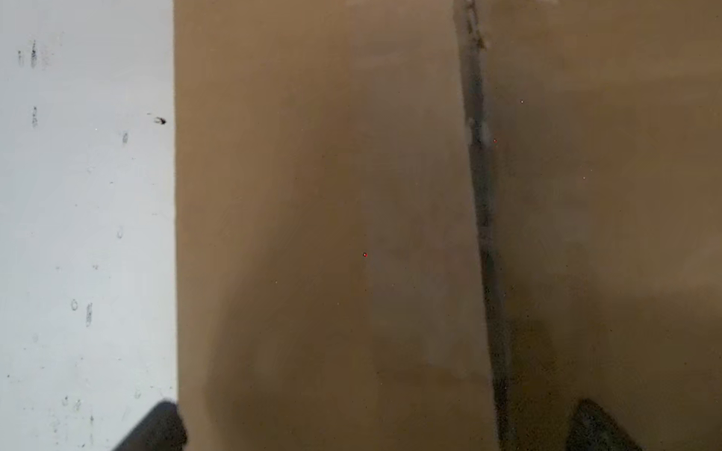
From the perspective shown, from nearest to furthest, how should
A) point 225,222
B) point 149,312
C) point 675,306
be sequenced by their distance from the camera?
point 675,306
point 225,222
point 149,312

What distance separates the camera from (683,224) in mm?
90

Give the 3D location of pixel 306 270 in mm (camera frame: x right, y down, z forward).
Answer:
(-11, 8, 107)

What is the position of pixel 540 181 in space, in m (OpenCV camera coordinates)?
(0.034, -0.008, 0.094)

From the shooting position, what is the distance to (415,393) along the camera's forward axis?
0.331 ft

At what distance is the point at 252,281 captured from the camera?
4.32 inches

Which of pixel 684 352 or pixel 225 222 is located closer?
pixel 684 352

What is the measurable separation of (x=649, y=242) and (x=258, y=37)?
0.289ft

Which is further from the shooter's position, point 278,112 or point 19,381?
point 19,381

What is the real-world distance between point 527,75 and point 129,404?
0.28 m

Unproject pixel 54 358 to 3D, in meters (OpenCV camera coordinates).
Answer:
(-0.174, 0.068, 0.305)

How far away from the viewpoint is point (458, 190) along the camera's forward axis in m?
0.10

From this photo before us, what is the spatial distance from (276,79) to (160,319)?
0.22 metres

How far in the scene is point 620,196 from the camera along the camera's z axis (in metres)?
0.09

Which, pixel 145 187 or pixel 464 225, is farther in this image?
pixel 145 187

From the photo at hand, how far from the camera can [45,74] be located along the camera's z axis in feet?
1.01

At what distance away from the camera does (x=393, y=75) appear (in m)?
0.10

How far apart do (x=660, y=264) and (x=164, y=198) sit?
10.35 inches

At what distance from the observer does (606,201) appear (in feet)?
0.30

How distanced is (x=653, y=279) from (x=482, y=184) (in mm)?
33

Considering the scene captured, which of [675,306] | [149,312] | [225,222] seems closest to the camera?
[675,306]

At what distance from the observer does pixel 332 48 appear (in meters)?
0.10
